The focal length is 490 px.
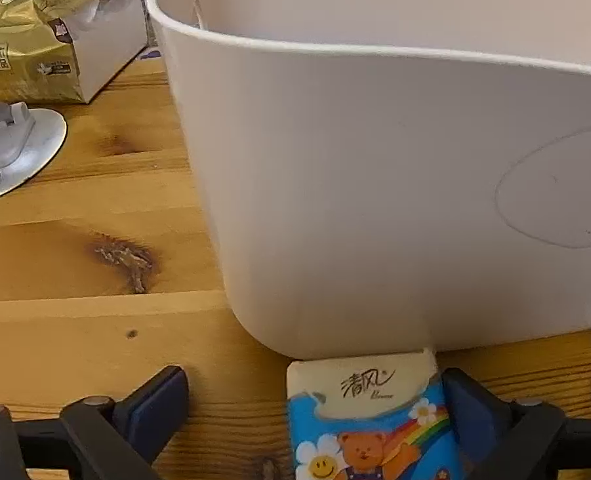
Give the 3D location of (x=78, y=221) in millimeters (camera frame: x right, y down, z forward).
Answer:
(-105, -9, 220)

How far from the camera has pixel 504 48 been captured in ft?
0.890

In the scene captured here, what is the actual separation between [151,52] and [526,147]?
331mm

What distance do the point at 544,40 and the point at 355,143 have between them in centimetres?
26.0

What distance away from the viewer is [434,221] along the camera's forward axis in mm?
101

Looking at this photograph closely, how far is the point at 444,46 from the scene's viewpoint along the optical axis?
0.269 meters

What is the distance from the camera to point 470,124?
8.0cm

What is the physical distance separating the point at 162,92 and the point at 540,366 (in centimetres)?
26.8

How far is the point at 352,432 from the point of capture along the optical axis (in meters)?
0.129

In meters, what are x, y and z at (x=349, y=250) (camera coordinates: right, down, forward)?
(0.012, 0.002, 0.109)

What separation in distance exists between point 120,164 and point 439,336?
0.188 m

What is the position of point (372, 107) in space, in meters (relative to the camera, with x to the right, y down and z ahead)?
(0.013, -0.022, 0.078)

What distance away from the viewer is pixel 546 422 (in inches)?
3.36

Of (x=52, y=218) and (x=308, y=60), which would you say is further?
(x=52, y=218)

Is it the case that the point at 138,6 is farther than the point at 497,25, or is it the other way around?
the point at 138,6

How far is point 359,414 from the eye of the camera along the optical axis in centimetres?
13.2

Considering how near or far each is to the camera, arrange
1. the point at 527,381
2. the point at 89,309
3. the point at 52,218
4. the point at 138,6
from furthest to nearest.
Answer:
the point at 138,6, the point at 52,218, the point at 89,309, the point at 527,381

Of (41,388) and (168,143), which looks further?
(168,143)

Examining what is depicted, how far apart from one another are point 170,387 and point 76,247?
10.7 centimetres

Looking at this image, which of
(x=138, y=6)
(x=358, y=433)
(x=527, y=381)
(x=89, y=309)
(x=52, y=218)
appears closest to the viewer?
(x=358, y=433)

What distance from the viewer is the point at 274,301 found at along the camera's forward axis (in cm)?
13.0

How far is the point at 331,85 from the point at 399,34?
0.712ft

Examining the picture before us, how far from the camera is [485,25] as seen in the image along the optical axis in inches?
10.24
